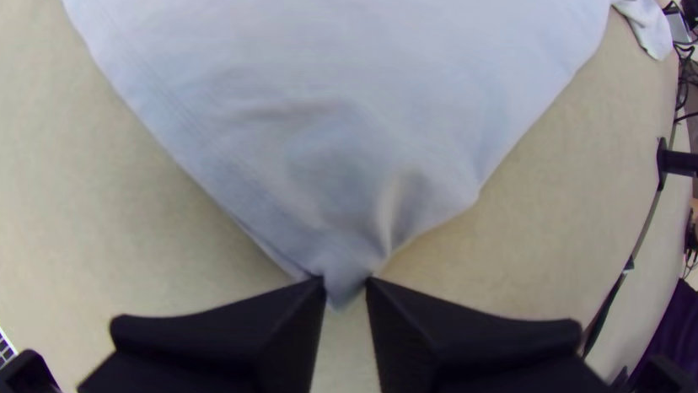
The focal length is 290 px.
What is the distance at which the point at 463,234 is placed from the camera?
0.446 feet

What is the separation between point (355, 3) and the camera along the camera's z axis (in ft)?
0.357

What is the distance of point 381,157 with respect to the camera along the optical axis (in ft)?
0.380

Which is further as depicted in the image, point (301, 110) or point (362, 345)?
point (362, 345)

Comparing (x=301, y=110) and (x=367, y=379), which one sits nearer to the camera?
(x=301, y=110)

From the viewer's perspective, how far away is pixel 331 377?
0.436 ft

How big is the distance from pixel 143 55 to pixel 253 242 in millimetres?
101

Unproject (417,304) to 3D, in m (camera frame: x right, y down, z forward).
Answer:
(0.017, 0.027, 0.067)

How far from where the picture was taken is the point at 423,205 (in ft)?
0.405

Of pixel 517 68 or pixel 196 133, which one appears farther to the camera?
pixel 517 68

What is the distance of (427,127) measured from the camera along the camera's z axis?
121 millimetres

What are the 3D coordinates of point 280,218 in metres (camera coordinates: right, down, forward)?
(-0.027, 0.008, 0.113)

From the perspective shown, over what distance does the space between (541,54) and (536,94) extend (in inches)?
1.16

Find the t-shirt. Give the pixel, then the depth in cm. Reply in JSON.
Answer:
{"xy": [340, 85], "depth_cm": 11.3}

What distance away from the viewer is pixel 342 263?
117 millimetres

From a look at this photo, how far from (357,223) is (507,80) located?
0.354ft

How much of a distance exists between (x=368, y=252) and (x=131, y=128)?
11.9 cm

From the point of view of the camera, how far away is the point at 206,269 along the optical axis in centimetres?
11.4
